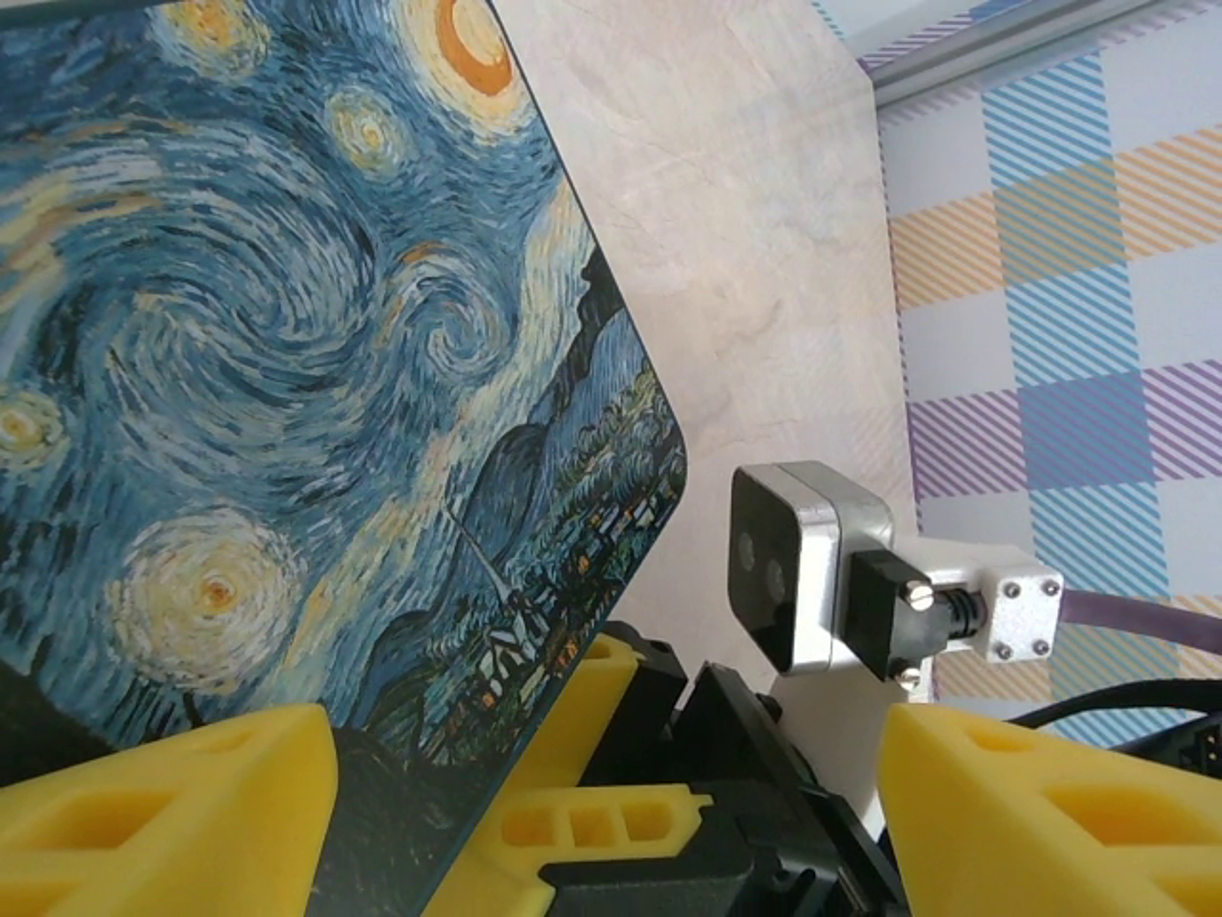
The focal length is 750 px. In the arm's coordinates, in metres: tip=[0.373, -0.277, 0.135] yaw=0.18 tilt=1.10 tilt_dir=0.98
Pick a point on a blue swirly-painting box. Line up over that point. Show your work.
Blue swirly-painting box: pixel (340, 447)
Going straight down, the gripper lands at: (405, 726)
Offset right in the picture ≈ -0.017 m
Offset up in the picture ≈ 0.040 m
Picture right, in the arm's axes = (cos(yaw), sin(yaw)) = (cos(0.18), sin(0.18)) = (0.984, 0.179)
Picture up, in the arm's axes = (-sin(yaw), cos(yaw)) = (-0.179, 0.984)
Move = offset right × picture right + offset up × picture up = -0.017 × (0.984, 0.179) + 0.040 × (-0.179, 0.984) = (-0.024, 0.036) m
Goal = tip + move = (0.373, -0.277) + (-0.024, 0.036) = (0.349, -0.241) m
Length of the move = √((-0.024)² + 0.036²) = 0.043 m
Lined up to begin with (within 0.02 m)? 0.043 ≥ 0.02, so no
